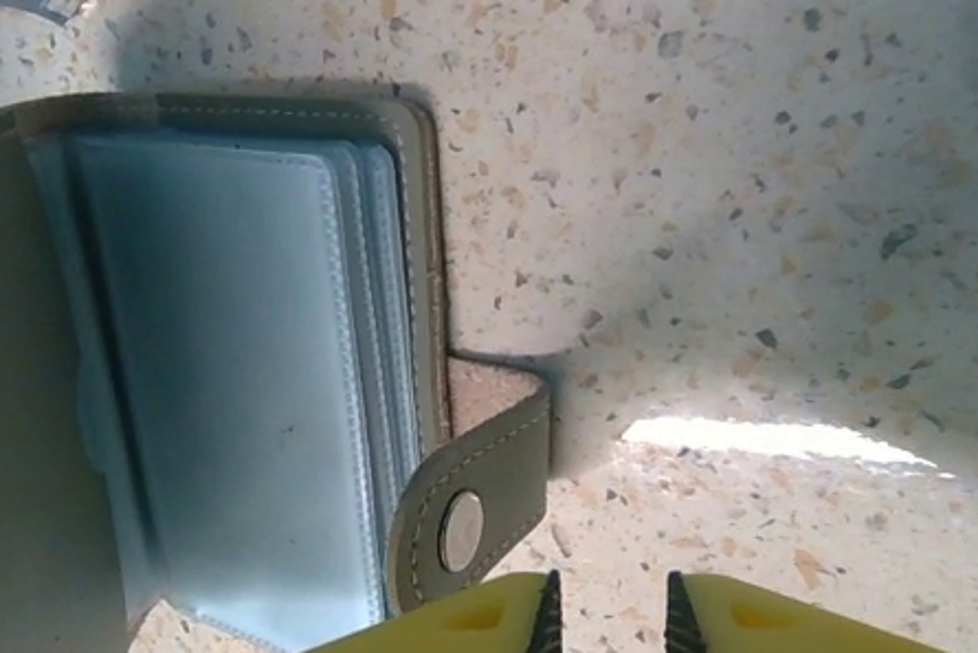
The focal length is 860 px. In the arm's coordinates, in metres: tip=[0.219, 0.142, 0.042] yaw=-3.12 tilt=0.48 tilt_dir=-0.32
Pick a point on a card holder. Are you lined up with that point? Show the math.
Card holder: pixel (34, 335)
Where the gripper would land: (723, 468)
Gap right in the picture ~ -0.102 m
Gap up in the picture ~ 0.016 m
Picture right, in the arm's axes = (cos(yaw), sin(yaw)) = (cos(-3.12), sin(-3.12)) = (-1.000, -0.022)
Picture up, in the arm's axes = (-sin(yaw), cos(yaw)) = (0.022, -1.000)
Move = gap right * picture right + gap up * picture up = -0.102 * (-1.000, -0.022) + 0.016 * (0.022, -1.000) = (0.102, -0.014) m
New position = tip + move = (0.219, 0.142) + (0.102, -0.014) = (0.321, 0.128) m
Length of the move = sqrt(0.102**2 + (-0.014)**2) = 0.103 m
Lined up (within 0.02 m)? 0.103 >= 0.02, so no
